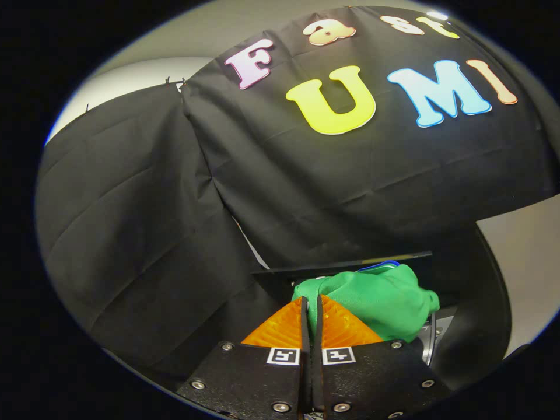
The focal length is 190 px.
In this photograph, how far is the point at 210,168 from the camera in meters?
0.84

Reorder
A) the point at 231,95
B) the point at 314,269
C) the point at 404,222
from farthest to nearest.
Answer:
the point at 231,95 > the point at 404,222 > the point at 314,269

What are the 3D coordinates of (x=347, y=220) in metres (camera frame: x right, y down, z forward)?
(0.266, 0.046, 0.726)

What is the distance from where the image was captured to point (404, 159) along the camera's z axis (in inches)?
22.50

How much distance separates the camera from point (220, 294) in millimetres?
685

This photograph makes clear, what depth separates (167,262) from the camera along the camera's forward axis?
0.60 m

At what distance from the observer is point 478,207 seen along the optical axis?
45.3cm

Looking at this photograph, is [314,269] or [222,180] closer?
[314,269]

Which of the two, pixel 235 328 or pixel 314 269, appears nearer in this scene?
pixel 314 269

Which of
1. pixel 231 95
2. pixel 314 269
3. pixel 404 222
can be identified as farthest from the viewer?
pixel 231 95

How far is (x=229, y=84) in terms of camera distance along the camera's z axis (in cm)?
71.4

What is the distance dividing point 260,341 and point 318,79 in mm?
877

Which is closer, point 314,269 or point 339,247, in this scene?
point 314,269

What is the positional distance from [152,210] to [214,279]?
395 mm

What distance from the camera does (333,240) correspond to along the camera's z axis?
771mm

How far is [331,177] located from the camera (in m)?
0.70

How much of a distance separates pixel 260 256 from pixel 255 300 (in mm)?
241

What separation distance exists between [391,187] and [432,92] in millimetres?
499

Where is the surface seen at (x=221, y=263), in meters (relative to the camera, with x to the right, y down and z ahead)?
(-0.248, 0.249, 0.739)

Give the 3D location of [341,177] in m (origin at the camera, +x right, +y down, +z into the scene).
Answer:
(0.228, -0.143, 0.686)

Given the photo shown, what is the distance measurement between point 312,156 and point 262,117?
292 mm

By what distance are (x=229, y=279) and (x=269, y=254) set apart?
9.05 inches

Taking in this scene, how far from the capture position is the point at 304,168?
28.51 inches
